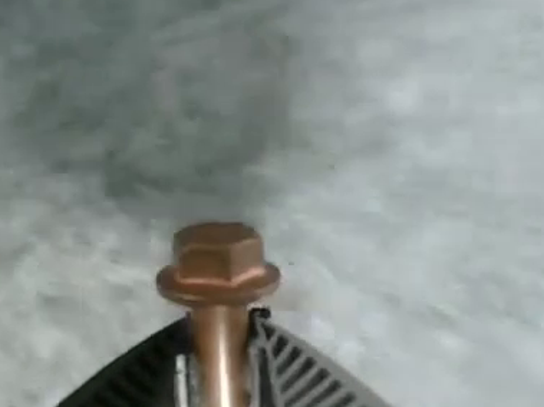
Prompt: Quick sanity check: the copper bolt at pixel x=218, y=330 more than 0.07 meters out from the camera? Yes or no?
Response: Yes.

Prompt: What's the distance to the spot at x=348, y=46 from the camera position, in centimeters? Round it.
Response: Depth: 14 centimeters.

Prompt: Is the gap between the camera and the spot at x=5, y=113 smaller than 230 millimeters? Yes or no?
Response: Yes.

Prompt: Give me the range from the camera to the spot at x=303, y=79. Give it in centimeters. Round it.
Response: 14 centimeters, roughly.

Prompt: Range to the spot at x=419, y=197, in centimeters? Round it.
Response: Around 15 centimeters.

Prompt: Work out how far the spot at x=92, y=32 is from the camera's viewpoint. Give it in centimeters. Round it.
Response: About 13 centimeters.

